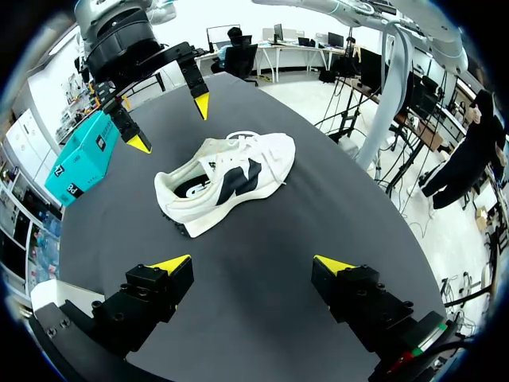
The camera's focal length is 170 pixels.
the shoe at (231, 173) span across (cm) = 12.4
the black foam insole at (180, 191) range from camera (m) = 0.262
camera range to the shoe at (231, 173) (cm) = 25.0
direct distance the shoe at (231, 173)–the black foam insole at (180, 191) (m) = 0.092
